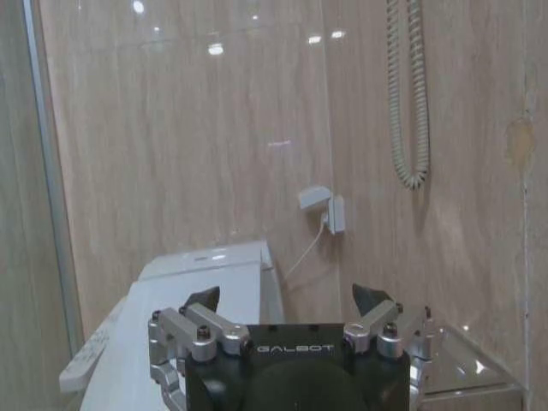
What's the depth to the surface at (374, 79)?
(a) 120.3 centimeters
(b) 63.5 centimeters
(c) 228.0 centimeters
Answer: b
How much farther away does the surface at (128, 223) sit than the surface at (424, 230)?
(a) 33.3 centimeters
(b) 64.7 centimeters
Answer: b
If I'm looking through this camera, how far away is the surface at (305, 261)?
(a) 209.1 centimeters
(b) 711.7 centimeters
(c) 113.3 centimeters
(d) 385.8 centimeters
Answer: c
